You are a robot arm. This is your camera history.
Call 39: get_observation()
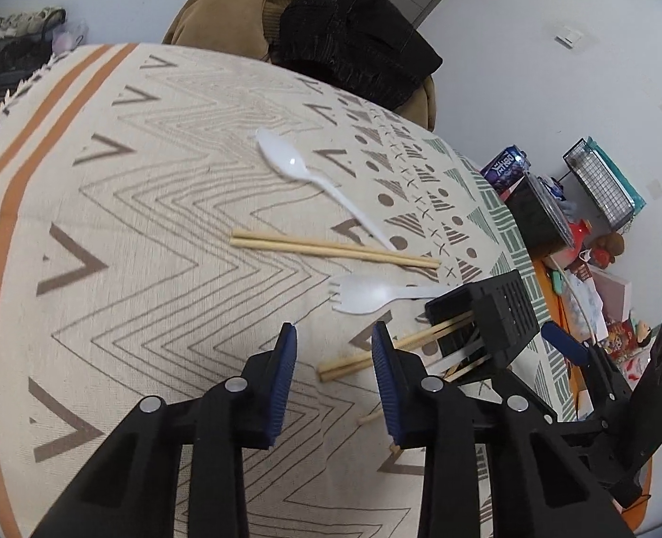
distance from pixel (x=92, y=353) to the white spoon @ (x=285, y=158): 0.19 metres
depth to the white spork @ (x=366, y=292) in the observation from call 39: 0.20 metres
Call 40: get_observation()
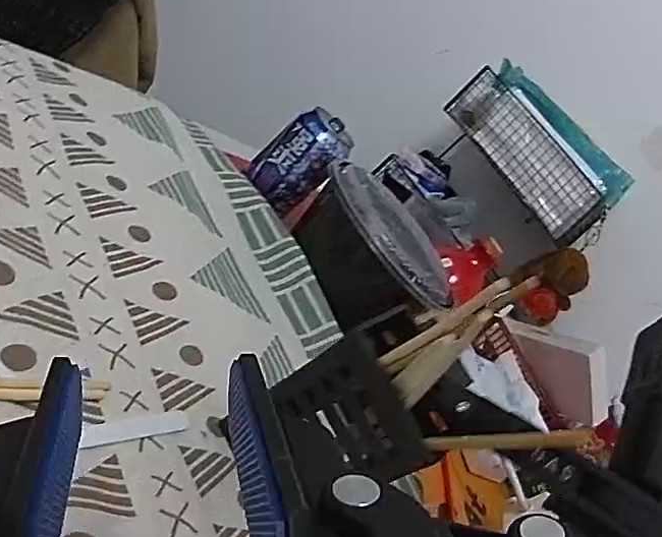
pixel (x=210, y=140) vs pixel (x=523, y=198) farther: pixel (x=523, y=198)
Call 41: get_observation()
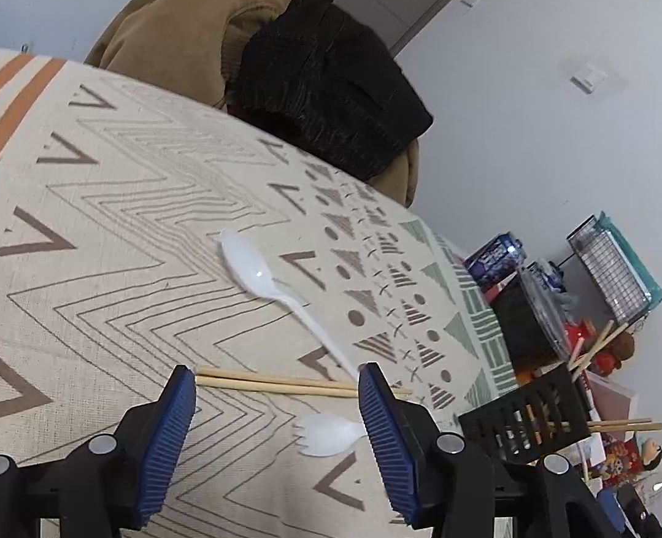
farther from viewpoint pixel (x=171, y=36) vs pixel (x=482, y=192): pixel (x=482, y=192)
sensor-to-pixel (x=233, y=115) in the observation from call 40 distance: 1.26 metres
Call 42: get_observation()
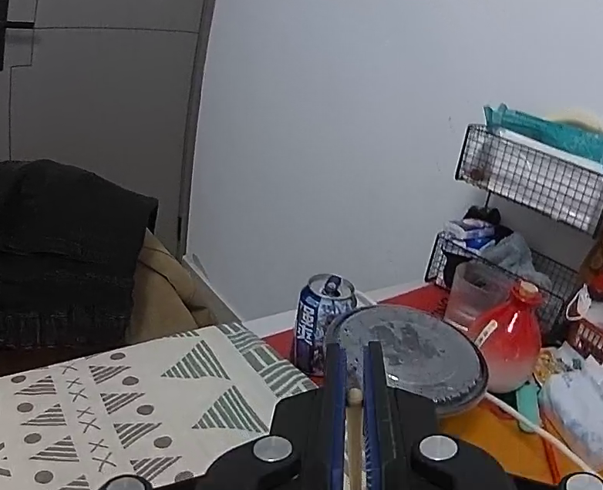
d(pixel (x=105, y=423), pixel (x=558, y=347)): 0.64 metres
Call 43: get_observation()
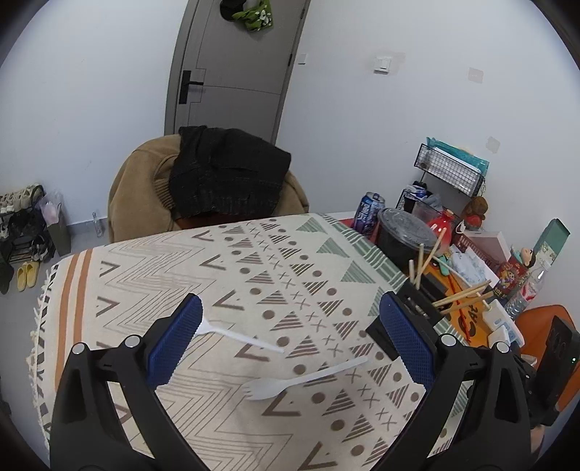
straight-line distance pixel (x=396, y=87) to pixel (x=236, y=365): 1.18 metres
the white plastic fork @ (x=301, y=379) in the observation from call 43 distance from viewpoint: 0.24 metres
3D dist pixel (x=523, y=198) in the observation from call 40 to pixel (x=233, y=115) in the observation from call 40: 0.67 metres
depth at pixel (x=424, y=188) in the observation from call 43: 0.75 metres
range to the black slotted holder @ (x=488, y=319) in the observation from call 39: 0.19 metres
